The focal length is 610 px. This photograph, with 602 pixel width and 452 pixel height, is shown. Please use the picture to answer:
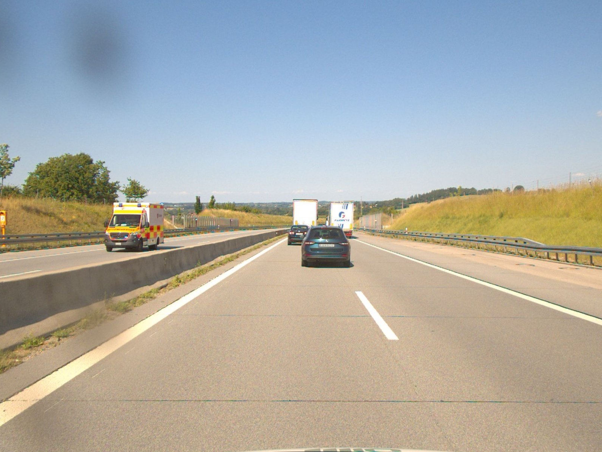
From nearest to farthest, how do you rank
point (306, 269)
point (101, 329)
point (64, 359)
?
point (64, 359) → point (101, 329) → point (306, 269)

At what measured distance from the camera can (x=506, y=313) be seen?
1063 centimetres

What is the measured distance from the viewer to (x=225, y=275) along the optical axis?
18.1 m

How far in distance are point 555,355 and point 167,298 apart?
791cm

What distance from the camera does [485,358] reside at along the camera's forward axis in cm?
709

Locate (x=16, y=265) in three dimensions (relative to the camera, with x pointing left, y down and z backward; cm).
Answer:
(1121, 150, -2434)

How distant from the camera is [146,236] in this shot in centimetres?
3719

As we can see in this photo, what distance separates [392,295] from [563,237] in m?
21.4

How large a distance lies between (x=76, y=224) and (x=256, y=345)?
1986 inches

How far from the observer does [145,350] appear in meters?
7.41

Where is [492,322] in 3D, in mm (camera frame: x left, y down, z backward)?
(-3066, 1471, -9639)

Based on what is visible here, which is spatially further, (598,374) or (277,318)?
(277,318)

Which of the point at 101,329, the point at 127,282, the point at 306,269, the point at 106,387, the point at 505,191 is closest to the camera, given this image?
the point at 106,387

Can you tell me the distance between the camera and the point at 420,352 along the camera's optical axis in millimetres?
7304

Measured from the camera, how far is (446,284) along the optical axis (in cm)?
1587

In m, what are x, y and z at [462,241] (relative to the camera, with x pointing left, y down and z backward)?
(-12.01, 1.11, -44.80)

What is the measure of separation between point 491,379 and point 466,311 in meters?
5.00

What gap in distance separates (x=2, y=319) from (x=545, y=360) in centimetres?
645

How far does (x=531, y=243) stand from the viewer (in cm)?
2988

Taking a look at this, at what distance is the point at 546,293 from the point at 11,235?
3841 centimetres

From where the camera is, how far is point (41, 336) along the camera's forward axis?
8.02 m

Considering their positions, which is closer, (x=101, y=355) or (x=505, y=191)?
(x=101, y=355)

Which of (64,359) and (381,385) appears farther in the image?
(64,359)
